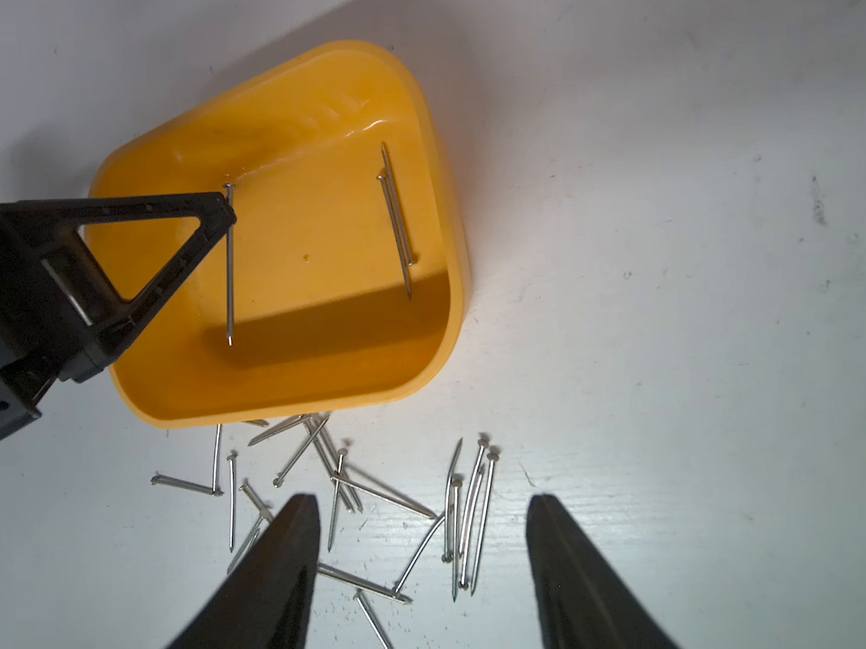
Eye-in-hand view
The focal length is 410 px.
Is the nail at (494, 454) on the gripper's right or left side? right
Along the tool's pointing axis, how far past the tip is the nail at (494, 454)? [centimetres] 11.0
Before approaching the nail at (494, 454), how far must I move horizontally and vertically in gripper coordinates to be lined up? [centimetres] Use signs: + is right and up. (4.2, -10.4)
